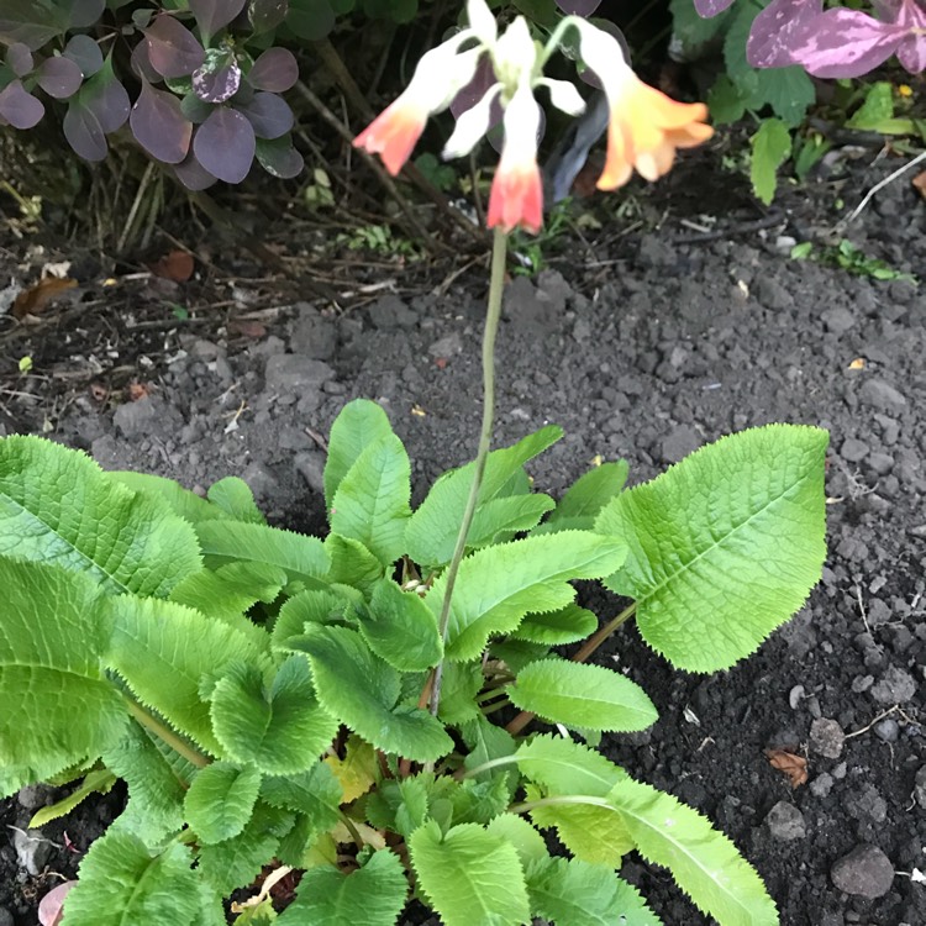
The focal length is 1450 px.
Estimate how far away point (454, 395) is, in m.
1.02
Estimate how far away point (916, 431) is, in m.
0.97
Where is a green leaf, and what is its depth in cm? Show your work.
Position in the image: (722, 543)
Endpoints: (651, 645), (809, 427)
Size in pixels = √((809 − 651)² + (645 − 427)²) = 269 px
True size ≈ 14.2 cm
Distance = focal length × true size / size in pixels = 1450 × 14.2 / 269 = 76.5 cm
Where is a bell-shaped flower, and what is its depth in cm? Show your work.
Position in the image: (637, 115)
Endpoints: (583, 20), (668, 169)
Size in pixels = √((668 − 583)² + (169 − 20)²) = 172 px
True size ≈ 6.0 cm
Distance = focal length × true size / size in pixels = 1450 × 6.0 / 172 = 50.6 cm
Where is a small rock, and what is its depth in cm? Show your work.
Position in the image: (863, 872)
Endpoints: (830, 873), (893, 872)
Size in pixels = √((893 − 830)² + (873 − 872)²) = 63 px
True size ≈ 3.3 cm
Distance = focal length × true size / size in pixels = 1450 × 3.3 / 63 = 76.0 cm
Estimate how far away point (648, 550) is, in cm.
78.1
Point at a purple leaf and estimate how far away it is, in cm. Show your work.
Position in the image: (845, 43)
Endpoints: (792, 50), (903, 36)
Size in pixels = √((903 − 792)² + (50 − 36)²) = 112 px
True size ≈ 4.9 cm
Distance = focal length × true size / size in pixels = 1450 × 4.9 / 112 = 63.4 cm
